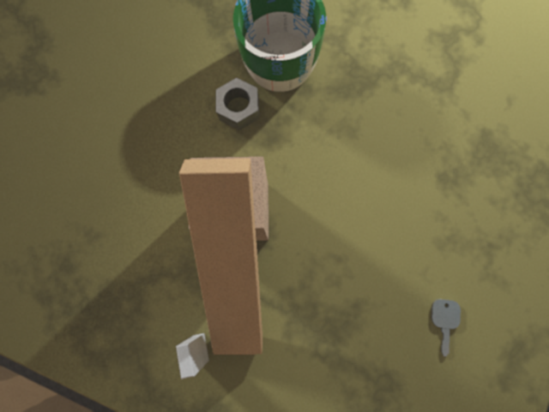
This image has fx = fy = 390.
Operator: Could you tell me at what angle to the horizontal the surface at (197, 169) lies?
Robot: 42 deg.
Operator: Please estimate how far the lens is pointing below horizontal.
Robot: 79 deg.
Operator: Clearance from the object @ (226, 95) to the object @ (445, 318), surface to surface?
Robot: 0.233 m.
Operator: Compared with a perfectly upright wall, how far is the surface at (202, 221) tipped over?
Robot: 45 deg.
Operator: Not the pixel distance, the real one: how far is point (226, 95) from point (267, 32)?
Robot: 0.081 m.
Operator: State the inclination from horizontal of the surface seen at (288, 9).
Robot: 86 deg.
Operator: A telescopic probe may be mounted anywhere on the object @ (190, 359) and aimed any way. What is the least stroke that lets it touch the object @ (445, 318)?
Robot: 0.198 m.
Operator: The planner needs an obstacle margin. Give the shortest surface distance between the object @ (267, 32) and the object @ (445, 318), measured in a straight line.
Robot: 0.234 m.
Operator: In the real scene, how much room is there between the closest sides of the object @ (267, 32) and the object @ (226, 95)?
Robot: 0.008 m.
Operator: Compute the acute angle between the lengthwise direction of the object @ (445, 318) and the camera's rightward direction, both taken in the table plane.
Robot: 84 deg.
